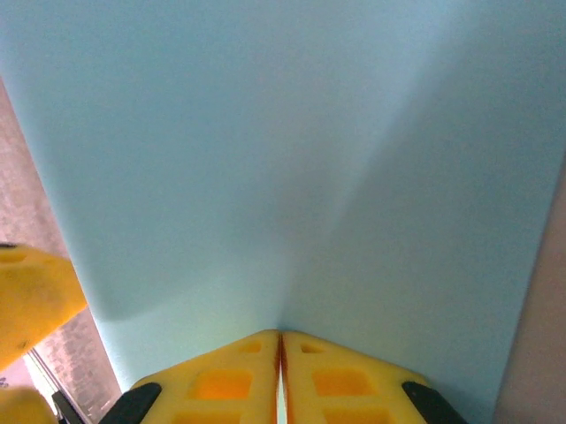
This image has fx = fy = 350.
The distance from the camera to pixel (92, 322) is 23cm.
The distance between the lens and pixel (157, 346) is 12cm.
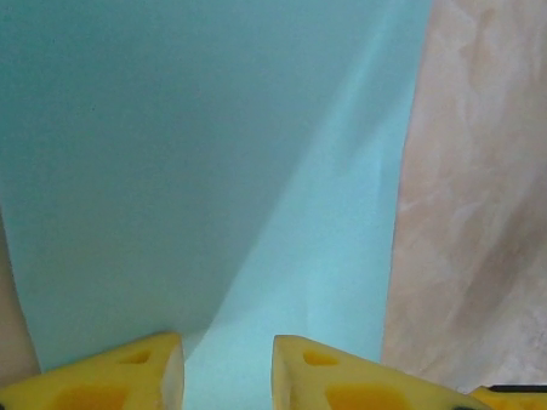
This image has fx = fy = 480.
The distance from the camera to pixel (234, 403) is 11cm.
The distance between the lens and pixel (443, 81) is 13cm.
